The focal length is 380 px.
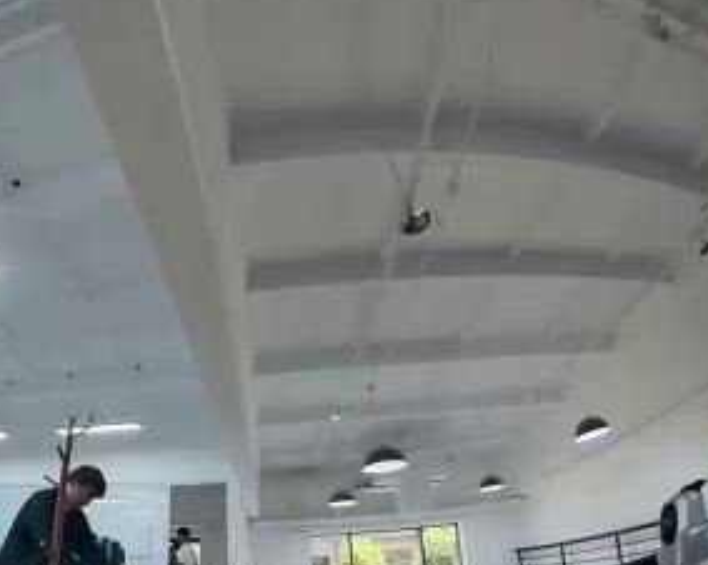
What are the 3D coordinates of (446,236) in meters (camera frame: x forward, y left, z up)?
(4.164, -0.909, 0.463)

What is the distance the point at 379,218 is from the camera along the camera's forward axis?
378.6cm

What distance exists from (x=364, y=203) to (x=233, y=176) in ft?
3.871

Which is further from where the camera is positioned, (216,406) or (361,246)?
(361,246)

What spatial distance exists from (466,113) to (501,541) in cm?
654.4

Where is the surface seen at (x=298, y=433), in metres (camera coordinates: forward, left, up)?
(6.177, 0.812, -2.521)

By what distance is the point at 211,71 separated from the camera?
2.035 m

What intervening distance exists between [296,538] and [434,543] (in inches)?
92.40

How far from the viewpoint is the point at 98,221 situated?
2.758 metres

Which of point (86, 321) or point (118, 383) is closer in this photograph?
point (86, 321)

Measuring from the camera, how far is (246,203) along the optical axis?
324.2 centimetres

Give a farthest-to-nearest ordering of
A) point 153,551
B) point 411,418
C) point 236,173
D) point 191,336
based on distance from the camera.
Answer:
point 411,418, point 153,551, point 236,173, point 191,336

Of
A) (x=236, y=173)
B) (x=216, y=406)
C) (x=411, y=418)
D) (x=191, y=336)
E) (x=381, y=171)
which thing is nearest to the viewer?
(x=191, y=336)

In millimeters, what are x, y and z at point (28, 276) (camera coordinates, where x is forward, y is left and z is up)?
(2806, 2964, 294)

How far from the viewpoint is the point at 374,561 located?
16.715 ft

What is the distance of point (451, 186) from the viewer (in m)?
3.009

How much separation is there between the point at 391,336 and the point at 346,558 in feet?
11.268

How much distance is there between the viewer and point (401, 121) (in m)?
3.025

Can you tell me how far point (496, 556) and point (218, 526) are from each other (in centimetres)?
491.9

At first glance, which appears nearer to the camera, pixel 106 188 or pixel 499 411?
pixel 106 188

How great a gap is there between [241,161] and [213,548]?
189.90 inches

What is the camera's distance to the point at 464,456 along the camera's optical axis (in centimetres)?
716.4

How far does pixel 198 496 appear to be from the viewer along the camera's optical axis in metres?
4.547
